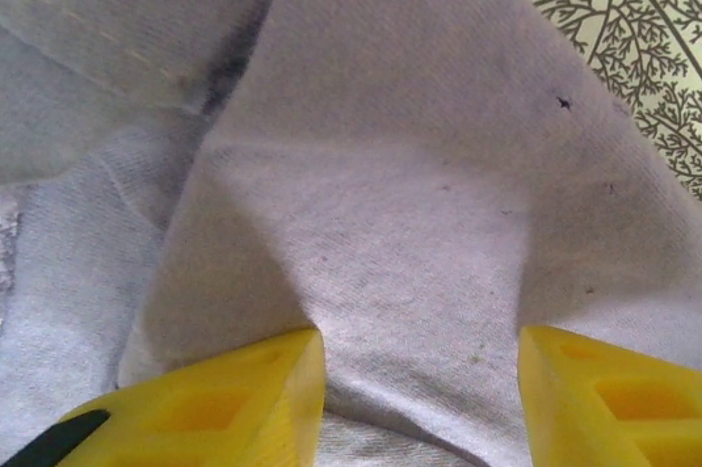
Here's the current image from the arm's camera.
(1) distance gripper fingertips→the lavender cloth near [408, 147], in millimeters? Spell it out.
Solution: Forty-two millimetres
